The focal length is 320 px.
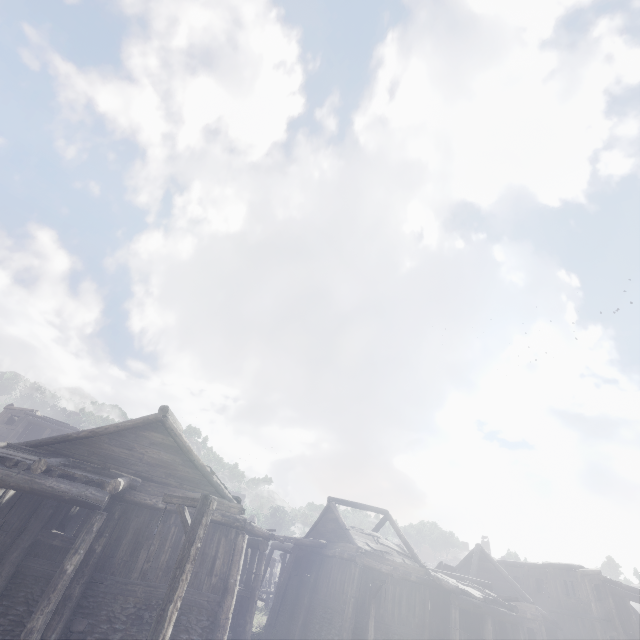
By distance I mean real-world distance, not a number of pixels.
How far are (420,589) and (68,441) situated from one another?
20733 mm

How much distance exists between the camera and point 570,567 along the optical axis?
2483 centimetres

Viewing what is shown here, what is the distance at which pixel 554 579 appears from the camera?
2544cm

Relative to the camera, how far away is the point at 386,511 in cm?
2494

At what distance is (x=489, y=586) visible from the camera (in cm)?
2055

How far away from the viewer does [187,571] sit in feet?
22.3

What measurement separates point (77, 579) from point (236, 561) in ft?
16.4

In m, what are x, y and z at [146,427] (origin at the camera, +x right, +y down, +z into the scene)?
(-7.27, 4.50, 13.41)

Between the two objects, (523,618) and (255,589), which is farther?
(523,618)

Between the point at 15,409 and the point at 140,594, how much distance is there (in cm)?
3283

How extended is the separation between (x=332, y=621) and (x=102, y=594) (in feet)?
43.6

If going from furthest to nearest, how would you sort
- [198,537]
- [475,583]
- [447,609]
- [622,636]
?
1. [622,636]
2. [475,583]
3. [447,609]
4. [198,537]

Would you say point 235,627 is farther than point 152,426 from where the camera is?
Yes

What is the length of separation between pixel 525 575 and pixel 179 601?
109 ft

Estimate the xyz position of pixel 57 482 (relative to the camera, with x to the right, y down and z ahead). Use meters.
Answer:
(-8.13, 5.03, 9.91)

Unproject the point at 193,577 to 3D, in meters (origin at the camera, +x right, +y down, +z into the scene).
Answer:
(-4.51, 9.18, 11.41)

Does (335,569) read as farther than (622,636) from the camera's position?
No

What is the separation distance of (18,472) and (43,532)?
2.58 meters

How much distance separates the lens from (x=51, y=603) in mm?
8438

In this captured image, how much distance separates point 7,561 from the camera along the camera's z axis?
9.82 meters

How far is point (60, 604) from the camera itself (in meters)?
9.78

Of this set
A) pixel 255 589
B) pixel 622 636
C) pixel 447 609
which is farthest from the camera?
pixel 622 636

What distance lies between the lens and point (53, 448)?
478 inches
